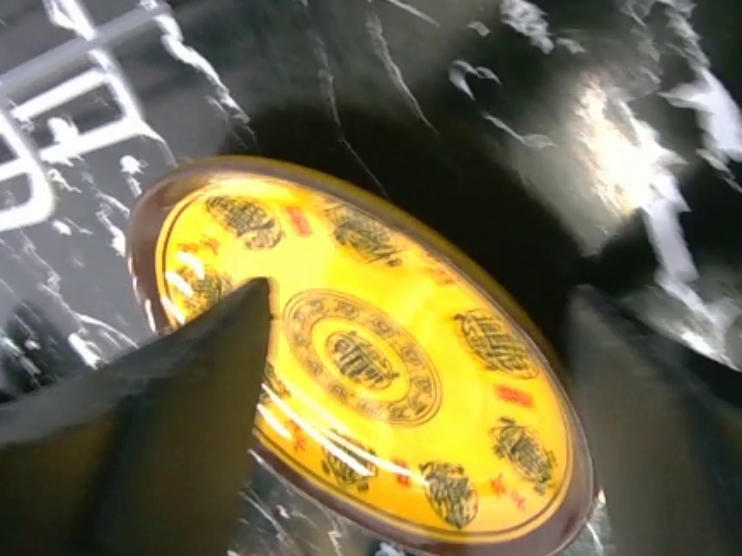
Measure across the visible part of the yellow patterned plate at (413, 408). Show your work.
True span ≈ 14.5 cm
Edge pixels: (159, 185), (573, 535)
Apparent span = √((573 − 159)² + (535 − 185)²) = 542 px
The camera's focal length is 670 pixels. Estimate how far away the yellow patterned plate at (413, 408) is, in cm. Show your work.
Distance = focal length × true span / apparent span = 670 × 14.5 / 542 = 17.9 cm
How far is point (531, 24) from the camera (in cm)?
11.9
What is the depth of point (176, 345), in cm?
10.4
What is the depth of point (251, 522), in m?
0.35
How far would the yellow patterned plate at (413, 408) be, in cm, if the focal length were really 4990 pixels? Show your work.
Distance = focal length × true span / apparent span = 4990 × 14.5 / 542 = 133.5 cm
